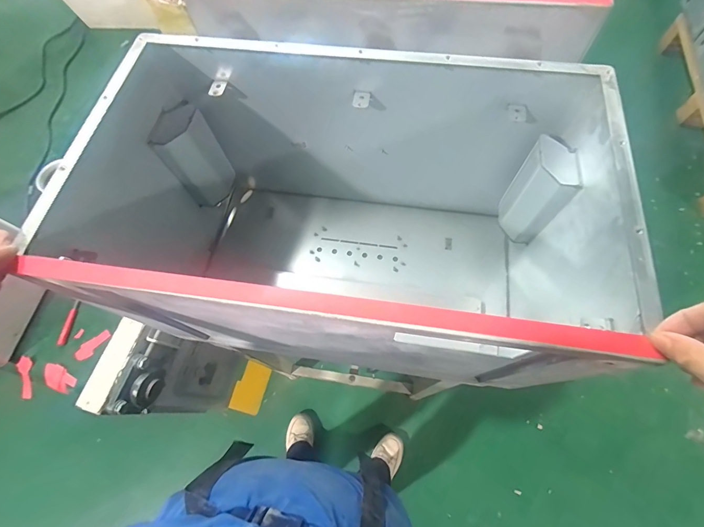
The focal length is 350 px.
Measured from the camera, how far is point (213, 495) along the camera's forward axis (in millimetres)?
398

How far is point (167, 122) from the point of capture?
45.7cm

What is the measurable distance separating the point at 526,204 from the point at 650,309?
0.24 m

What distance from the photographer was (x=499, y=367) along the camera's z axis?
1.385ft

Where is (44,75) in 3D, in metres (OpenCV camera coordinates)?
(-0.737, -0.451, 0.842)

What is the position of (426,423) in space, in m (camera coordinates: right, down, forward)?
(0.252, 0.538, 1.174)

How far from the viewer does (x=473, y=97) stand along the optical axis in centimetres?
41.9

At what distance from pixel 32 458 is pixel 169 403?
0.715 feet

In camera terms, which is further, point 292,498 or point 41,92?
point 41,92

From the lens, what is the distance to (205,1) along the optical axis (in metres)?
0.45

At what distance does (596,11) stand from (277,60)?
0.38m

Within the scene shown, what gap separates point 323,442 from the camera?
117.4cm

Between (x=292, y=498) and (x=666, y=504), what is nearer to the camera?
(x=292, y=498)

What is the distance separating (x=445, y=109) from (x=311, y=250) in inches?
12.48

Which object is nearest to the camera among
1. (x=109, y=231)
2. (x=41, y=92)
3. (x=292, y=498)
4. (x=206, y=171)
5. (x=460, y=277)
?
(x=292, y=498)

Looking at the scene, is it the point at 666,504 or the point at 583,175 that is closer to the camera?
the point at 583,175

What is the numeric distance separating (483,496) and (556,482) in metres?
0.23

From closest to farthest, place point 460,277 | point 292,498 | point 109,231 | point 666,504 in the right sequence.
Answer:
point 292,498
point 109,231
point 460,277
point 666,504

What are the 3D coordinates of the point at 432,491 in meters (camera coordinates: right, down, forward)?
(0.258, 0.729, 1.113)

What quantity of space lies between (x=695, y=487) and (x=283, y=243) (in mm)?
1479

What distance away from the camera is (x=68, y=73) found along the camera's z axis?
878mm

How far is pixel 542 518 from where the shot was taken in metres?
1.05

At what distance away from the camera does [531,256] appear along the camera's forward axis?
518 mm
